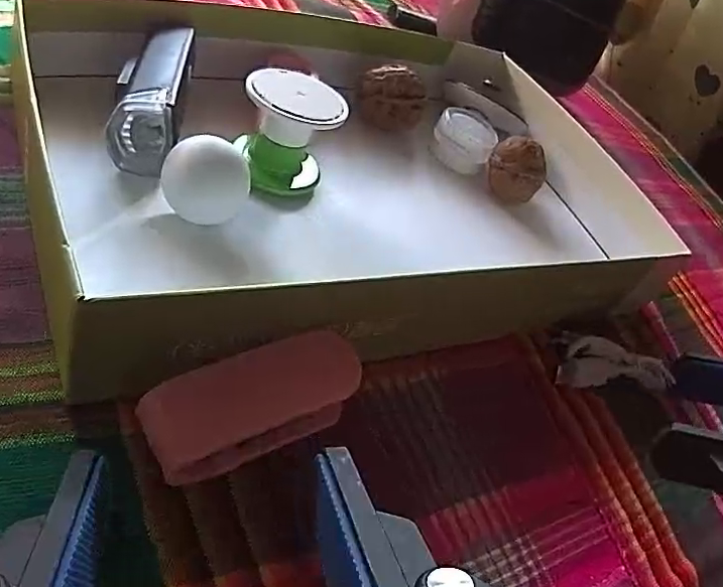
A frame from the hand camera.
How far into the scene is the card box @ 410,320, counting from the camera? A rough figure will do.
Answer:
Roughly 16 cm.
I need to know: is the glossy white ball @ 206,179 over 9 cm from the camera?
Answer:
Yes.
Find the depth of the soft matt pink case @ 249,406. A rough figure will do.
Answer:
Roughly 12 cm.
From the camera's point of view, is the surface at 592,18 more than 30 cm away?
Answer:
Yes.
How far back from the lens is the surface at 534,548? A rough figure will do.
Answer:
Roughly 15 cm.
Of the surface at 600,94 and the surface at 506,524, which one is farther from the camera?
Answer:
The surface at 600,94.
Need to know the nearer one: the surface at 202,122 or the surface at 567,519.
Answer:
The surface at 567,519.
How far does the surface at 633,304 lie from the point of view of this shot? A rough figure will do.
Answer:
Roughly 25 cm.
